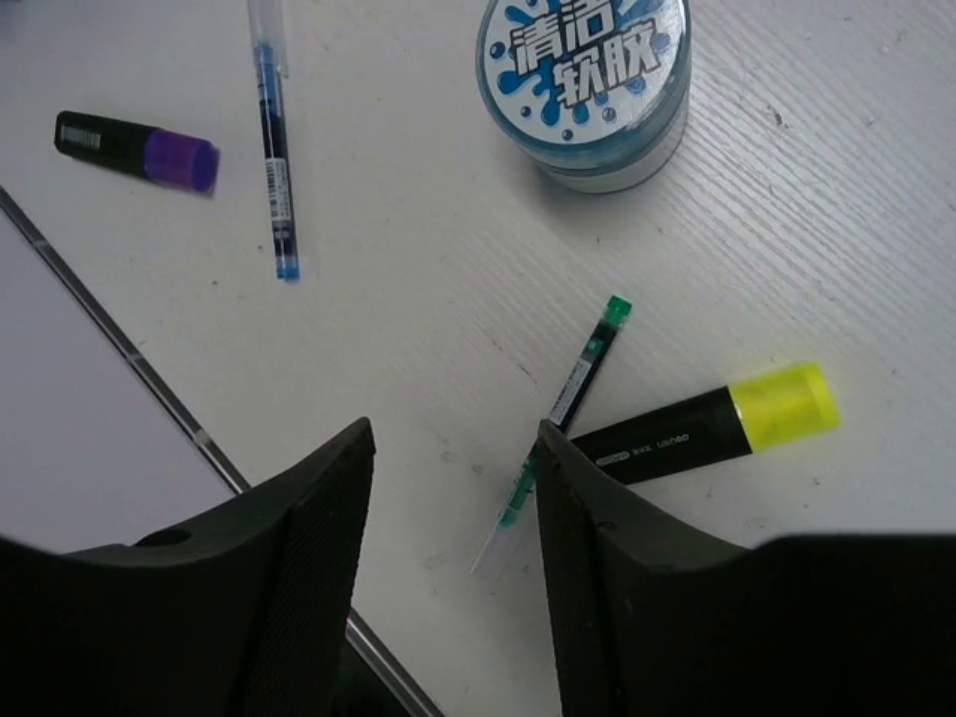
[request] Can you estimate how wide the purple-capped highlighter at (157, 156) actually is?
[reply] 2.5 cm
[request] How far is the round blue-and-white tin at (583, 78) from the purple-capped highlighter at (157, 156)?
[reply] 22.7 cm
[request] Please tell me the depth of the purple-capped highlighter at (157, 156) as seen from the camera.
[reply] 29.1 cm
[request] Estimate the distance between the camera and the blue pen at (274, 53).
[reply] 28.0 cm
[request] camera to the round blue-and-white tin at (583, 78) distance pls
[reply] 17.1 cm
